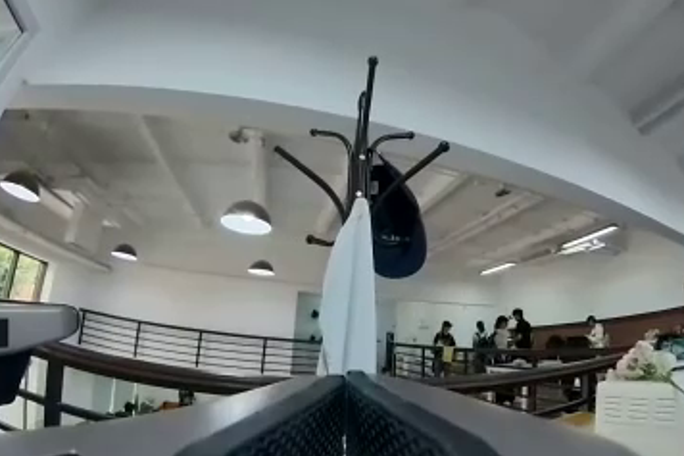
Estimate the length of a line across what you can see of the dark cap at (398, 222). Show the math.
Physical size ≈ 25.4 cm
Edges: (393, 164), (403, 278)
Size in pixels = √((403 - 393)² + (278 - 164)²) = 114 px
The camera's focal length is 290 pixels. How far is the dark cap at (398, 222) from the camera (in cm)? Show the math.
Depth = focal length · physical size / size in pixels = 290 · 25.4 / 114 = 64.6 cm
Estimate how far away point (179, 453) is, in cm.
4.9
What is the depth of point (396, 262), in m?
0.63
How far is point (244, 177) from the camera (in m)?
4.46
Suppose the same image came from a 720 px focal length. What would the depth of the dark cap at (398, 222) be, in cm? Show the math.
Depth = focal length · physical size / size in pixels = 720 · 25.4 / 114 = 160.4 cm
